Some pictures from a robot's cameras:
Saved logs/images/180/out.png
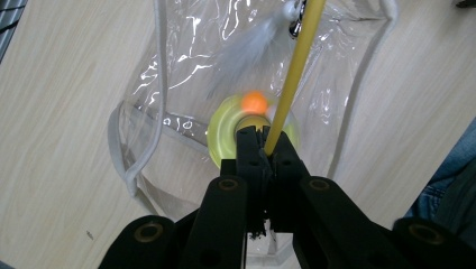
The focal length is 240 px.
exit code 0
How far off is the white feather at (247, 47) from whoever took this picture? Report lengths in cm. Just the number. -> 32.8
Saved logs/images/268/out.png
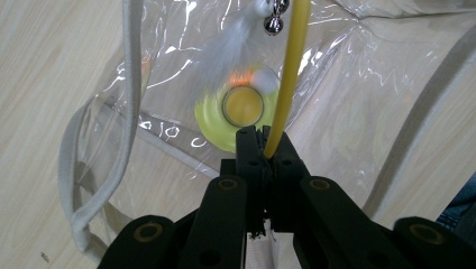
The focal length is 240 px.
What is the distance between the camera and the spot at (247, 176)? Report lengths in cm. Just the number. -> 8.6
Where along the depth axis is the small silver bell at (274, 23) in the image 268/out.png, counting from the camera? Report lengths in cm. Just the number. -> 26.7
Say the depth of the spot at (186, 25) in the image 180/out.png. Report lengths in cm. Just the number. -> 32.5
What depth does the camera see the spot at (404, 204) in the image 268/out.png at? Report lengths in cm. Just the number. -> 30.2
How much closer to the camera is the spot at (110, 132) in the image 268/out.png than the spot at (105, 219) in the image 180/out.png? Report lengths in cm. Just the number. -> 8.2
